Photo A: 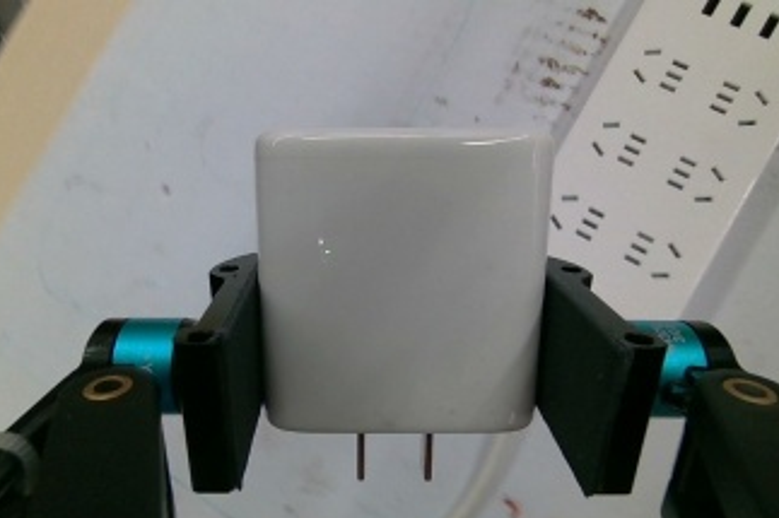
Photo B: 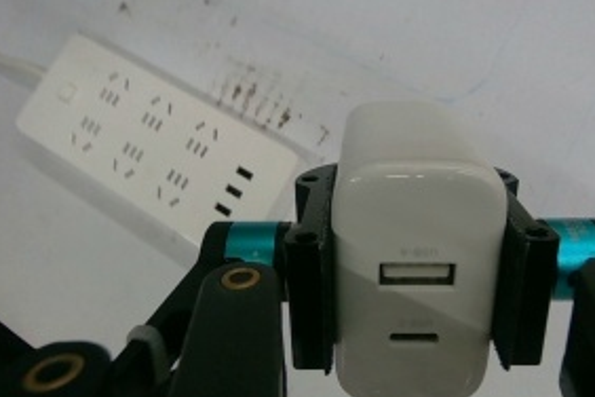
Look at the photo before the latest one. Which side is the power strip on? Right
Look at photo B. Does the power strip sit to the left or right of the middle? Left
